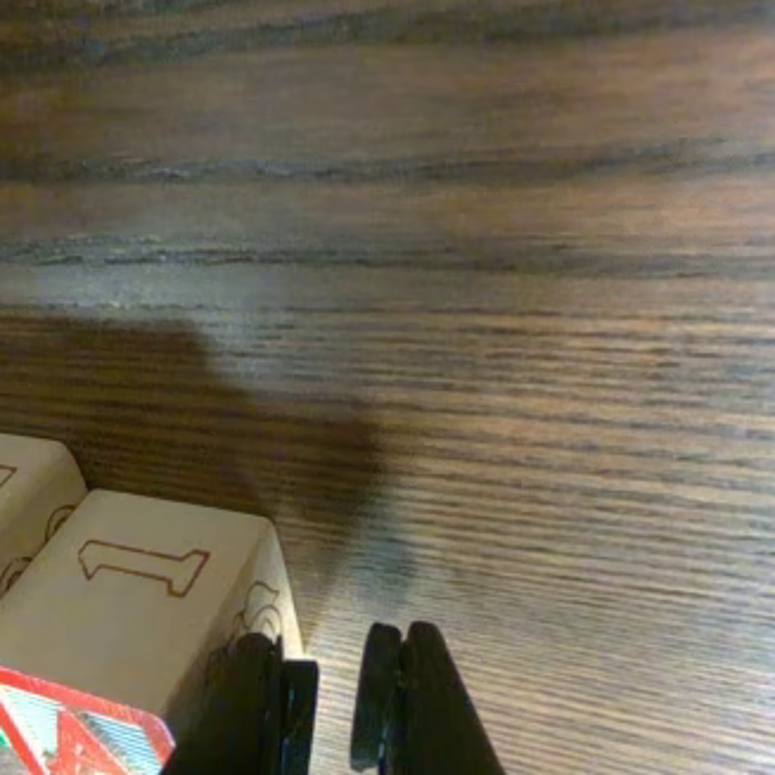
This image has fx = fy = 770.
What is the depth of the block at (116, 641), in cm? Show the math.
Physical size: about 4.1 cm
Edges: (10, 736), (259, 517)
Size in pixels = sqrt((259 - 10)^2 + (736 - 517)^2) = 332 px
Distance = focal length * physical size / size in pixels = 770 * 4.1 / 332 = 9.5 cm
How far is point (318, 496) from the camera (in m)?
0.097
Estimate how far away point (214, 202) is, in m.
0.077
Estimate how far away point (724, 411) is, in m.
0.070
